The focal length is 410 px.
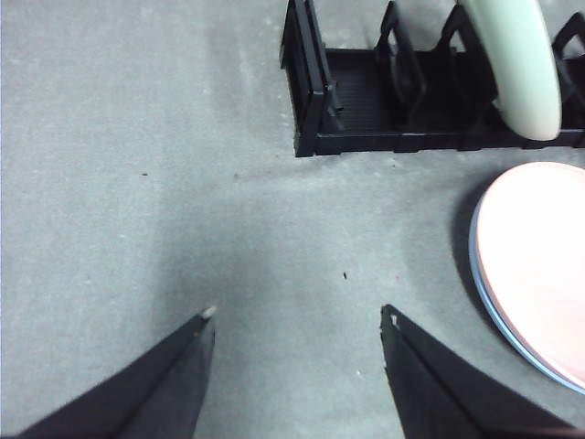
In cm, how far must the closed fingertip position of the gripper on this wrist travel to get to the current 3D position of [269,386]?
18.1

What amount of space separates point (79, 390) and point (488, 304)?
0.290 m

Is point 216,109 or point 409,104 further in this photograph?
point 216,109

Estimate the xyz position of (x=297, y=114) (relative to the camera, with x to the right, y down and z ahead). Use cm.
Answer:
(-0.2, -9.6, 37.8)

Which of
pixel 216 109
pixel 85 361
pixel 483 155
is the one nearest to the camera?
pixel 85 361

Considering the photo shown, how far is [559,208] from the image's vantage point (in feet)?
1.271

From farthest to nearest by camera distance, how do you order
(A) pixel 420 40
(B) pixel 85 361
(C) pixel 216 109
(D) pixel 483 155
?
(A) pixel 420 40, (D) pixel 483 155, (C) pixel 216 109, (B) pixel 85 361

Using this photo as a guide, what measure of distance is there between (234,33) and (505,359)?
0.390 metres

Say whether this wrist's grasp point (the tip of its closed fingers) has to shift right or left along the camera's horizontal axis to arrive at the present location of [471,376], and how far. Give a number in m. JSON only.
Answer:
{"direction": "right", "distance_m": 0.033}

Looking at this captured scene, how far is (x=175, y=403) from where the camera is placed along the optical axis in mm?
92

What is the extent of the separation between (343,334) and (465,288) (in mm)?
113

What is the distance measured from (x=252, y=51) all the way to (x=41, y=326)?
0.307 m

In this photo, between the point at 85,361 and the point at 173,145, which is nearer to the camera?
the point at 85,361

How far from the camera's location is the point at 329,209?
35.2cm

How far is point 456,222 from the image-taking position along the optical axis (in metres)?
0.369

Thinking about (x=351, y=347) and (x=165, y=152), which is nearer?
(x=351, y=347)

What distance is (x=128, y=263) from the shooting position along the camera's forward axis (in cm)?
30.3

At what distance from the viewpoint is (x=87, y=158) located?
1.103 ft

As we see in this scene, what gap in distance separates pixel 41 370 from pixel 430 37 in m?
0.486

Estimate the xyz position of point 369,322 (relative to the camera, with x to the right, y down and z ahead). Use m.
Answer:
(0.053, 0.077, 0.314)

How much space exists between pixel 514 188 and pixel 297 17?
24.1 cm

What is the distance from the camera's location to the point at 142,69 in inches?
15.22

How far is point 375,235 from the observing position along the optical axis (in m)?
0.349

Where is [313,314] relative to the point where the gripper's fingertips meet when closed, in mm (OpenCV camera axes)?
(9, 41, 186)

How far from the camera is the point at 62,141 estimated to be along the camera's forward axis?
1.114ft

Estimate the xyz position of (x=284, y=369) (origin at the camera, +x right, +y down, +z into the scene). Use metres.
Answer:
(-0.010, 0.104, 0.289)

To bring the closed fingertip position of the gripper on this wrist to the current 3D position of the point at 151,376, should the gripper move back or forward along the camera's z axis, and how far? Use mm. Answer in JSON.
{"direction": "back", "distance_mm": 38}
